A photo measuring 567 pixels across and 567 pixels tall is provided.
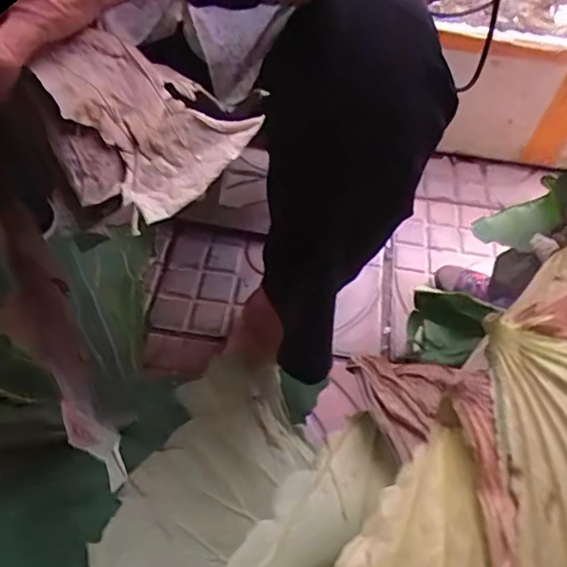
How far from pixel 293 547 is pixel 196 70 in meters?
0.47

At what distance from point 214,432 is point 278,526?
0.960ft

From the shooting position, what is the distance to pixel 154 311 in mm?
724

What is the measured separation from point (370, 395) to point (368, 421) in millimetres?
21

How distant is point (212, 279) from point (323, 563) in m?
0.51

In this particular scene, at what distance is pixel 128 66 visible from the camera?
0.931 ft

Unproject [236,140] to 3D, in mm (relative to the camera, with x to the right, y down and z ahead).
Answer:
(-22, -69, 276)

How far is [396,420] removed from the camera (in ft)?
1.07

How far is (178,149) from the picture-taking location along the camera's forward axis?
277 mm

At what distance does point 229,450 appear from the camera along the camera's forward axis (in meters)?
0.58

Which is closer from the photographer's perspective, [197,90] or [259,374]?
[197,90]

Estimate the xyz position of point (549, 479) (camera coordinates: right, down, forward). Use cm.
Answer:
(13.4, 9.9, 29.0)

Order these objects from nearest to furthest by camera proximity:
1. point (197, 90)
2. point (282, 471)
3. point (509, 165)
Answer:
point (197, 90) < point (282, 471) < point (509, 165)

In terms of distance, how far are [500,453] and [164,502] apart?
36.6cm

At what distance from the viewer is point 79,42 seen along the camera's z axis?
0.27 metres

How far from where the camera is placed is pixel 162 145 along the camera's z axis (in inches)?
10.87

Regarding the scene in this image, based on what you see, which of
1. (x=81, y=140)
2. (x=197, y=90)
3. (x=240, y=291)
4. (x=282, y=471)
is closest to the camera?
(x=81, y=140)

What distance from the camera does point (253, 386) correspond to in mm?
595

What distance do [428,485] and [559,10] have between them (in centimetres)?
85.9

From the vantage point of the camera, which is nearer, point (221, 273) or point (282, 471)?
point (282, 471)

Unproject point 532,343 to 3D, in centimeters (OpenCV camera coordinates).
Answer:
(14.2, 3.4, 32.7)

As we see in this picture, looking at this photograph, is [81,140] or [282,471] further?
[282,471]

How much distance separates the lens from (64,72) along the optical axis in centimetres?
26.8
